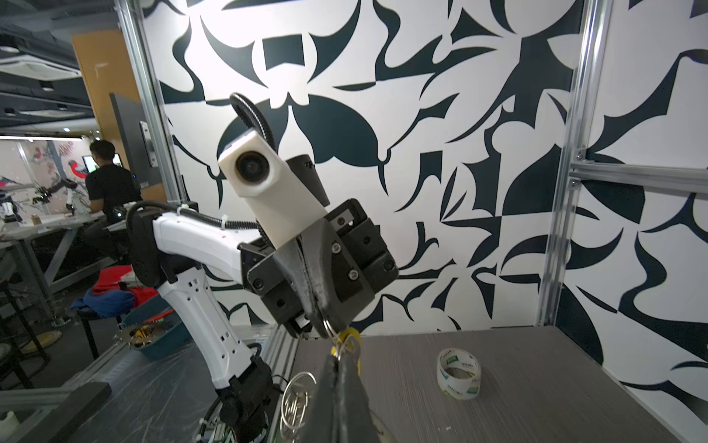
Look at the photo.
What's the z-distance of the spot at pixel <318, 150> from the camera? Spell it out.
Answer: Sixty-five centimetres.
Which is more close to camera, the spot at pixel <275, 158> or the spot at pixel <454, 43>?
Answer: The spot at pixel <275, 158>.
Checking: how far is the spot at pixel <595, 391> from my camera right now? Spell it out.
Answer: Fifty-one centimetres.
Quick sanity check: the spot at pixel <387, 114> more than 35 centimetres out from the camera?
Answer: Yep.
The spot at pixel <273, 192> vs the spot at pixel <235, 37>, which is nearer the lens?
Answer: The spot at pixel <273, 192>.
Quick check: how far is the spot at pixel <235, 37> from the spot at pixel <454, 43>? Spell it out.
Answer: Fifty-one centimetres.
